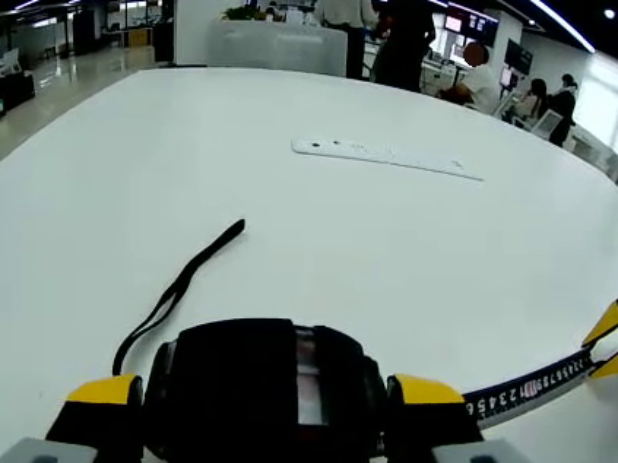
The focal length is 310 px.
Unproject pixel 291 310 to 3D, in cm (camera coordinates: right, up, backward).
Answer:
(-1.1, -4.9, -18.9)

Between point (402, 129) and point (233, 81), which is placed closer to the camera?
point (402, 129)

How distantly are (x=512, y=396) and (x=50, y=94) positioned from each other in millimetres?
4917

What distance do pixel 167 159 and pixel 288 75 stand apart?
2.073 feet

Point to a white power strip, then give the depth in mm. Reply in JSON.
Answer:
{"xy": [386, 157], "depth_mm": 409}

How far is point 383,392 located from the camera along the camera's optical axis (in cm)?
8.8

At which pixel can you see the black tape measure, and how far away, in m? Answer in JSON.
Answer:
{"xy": [262, 398], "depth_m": 0.067}

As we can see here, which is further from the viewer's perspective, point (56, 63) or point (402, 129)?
point (56, 63)

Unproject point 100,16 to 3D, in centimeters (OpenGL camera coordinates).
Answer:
(-371.6, 409.4, -369.8)

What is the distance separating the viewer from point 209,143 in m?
0.361

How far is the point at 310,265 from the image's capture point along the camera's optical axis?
0.223 meters

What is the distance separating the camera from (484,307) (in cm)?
21.5

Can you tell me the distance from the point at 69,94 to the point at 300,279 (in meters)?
4.322

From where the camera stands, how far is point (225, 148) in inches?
14.03

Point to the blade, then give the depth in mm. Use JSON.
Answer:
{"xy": [525, 389], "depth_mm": 150}

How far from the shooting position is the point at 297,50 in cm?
86.2

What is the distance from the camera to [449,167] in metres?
0.432

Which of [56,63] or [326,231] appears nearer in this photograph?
[326,231]

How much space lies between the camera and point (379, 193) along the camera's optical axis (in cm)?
32.3

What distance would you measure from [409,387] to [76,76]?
5.356 metres
